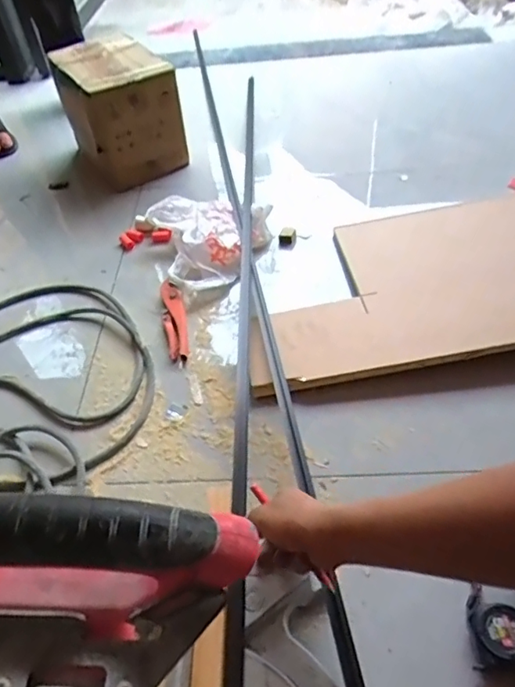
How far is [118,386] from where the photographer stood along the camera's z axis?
0.857 meters

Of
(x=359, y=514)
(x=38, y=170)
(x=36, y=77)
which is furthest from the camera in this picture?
(x=38, y=170)

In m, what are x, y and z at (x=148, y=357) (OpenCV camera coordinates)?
(-0.185, 0.023, 0.890)

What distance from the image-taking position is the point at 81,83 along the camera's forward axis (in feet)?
3.595

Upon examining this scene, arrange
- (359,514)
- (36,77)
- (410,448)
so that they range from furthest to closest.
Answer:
(36,77) > (410,448) > (359,514)

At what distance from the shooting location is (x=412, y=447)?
0.750m

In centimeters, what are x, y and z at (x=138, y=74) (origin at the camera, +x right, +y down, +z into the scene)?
(-25.1, -56.9, 111.1)

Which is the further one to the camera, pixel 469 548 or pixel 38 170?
pixel 38 170

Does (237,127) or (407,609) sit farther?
(237,127)

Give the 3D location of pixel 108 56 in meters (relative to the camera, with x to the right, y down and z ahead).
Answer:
(-0.332, -0.640, 1.170)

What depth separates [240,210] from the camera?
43.03 inches

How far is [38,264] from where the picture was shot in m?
1.071

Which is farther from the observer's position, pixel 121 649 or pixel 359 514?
pixel 359 514

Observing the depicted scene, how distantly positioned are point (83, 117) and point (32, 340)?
0.523 meters

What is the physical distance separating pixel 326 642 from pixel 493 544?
1.022 feet

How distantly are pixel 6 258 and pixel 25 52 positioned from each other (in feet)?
2.997

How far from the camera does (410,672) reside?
22.37 inches

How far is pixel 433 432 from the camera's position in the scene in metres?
0.756

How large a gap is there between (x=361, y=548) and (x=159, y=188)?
1.035 meters

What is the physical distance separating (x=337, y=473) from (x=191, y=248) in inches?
20.28

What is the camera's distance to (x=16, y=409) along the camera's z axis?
0.823m

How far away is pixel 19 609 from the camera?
0.985ft

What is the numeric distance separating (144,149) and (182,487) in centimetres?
81.3
